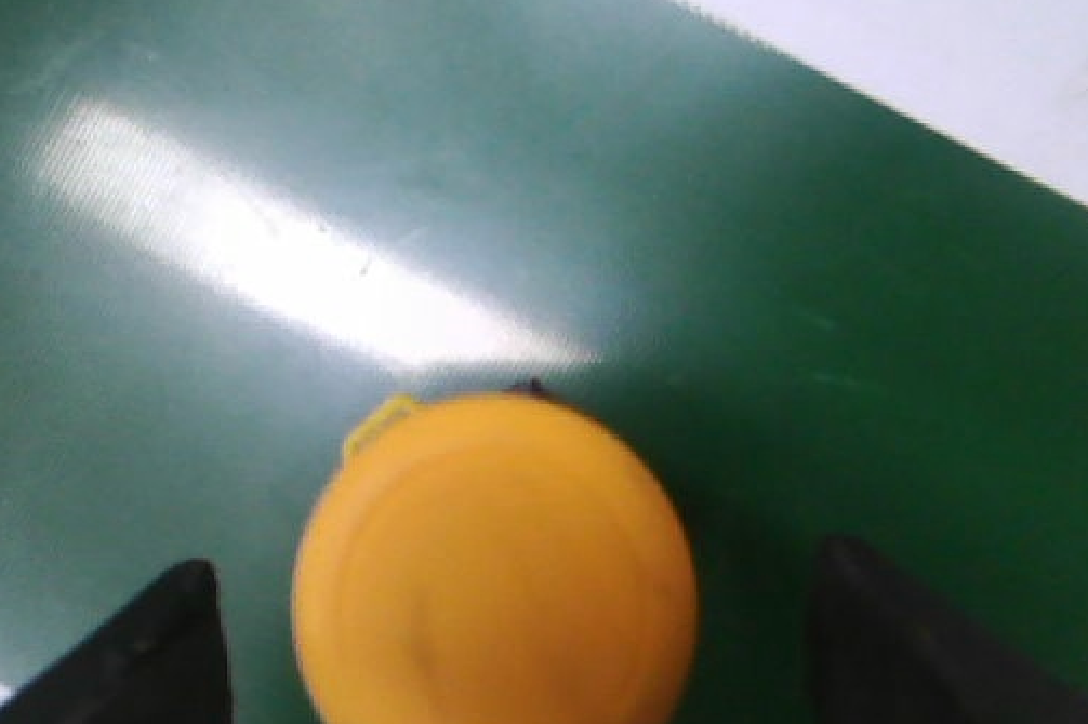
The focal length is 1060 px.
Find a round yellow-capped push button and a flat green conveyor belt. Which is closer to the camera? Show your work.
Round yellow-capped push button: at (496, 601), depth ≈ 10.9 cm
Flat green conveyor belt: at (840, 323), depth ≈ 17.3 cm
Comparison: 10.9 < 17.3
Answer: round yellow-capped push button
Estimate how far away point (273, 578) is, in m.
0.173
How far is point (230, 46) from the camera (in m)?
0.179
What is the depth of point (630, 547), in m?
0.112
